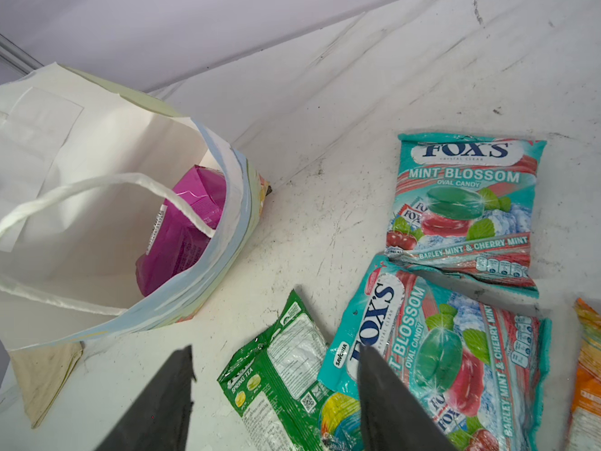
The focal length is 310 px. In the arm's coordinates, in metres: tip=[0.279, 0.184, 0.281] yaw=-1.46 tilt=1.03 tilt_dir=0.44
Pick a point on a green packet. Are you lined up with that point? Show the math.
Green packet: at (300, 419)
Spot straight below the gripper: (398, 365)
Offset right in the picture ~ -0.090 m
Offset up in the picture ~ -0.043 m
Picture right, in the arm's axes = (cos(yaw), sin(yaw)) = (cos(-1.46), sin(-1.46)) = (0.111, -0.994)
Picture up, in the arm's axes = (-sin(yaw), cos(yaw)) = (0.994, 0.111)
Move = offset right * picture right + offset up * picture up = -0.090 * (0.111, -0.994) + (-0.043) * (0.994, 0.111) = (-0.053, 0.085) m
Goal = tip + move = (0.279, 0.184) + (-0.053, 0.085) = (0.226, 0.269) m
Length of the move = sqrt((-0.053)**2 + 0.085**2) = 0.100 m
Lined up (within 0.02 m)? 0.100 >= 0.02, so no
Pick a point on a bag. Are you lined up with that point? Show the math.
Bag: at (65, 128)
Spot straight below the gripper: (398, 365)
Offset right in the picture ~ -0.206 m
Offset up in the picture ~ 0.166 m
Picture right, in the arm's axes = (cos(yaw), sin(yaw)) = (cos(-1.46), sin(-1.46)) = (0.111, -0.994)
Picture up, in the arm's axes = (-sin(yaw), cos(yaw)) = (0.994, 0.111)
Move = offset right * picture right + offset up * picture up = -0.206 * (0.111, -0.994) + 0.166 * (0.994, 0.111) = (0.142, 0.223) m
Goal = tip + move = (0.279, 0.184) + (0.142, 0.223) = (0.421, 0.407) m
Length of the move = sqrt(0.142**2 + 0.223**2) = 0.264 m
Lined up (within 0.02 m)? 0.264 >= 0.02, so no
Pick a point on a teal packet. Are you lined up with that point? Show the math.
Teal packet: at (463, 351)
Spot straight below the gripper: (398, 365)
Offset right in the picture ~ 0.060 m
Offset up in the picture ~ 0.010 m
Picture right, in the arm's axes = (cos(yaw), sin(yaw)) = (cos(-1.46), sin(-1.46)) = (0.111, -0.994)
Picture up, in the arm's axes = (-sin(yaw), cos(yaw)) = (0.994, 0.111)
Move = offset right * picture right + offset up * picture up = 0.060 * (0.111, -0.994) + 0.010 * (0.994, 0.111) = (0.017, -0.059) m
Goal = tip + move = (0.279, 0.184) + (0.017, -0.059) = (0.296, 0.125) m
Length of the move = sqrt(0.017**2 + (-0.059)**2) = 0.061 m
Lined up (within 0.02 m)? 0.061 >= 0.02, so no
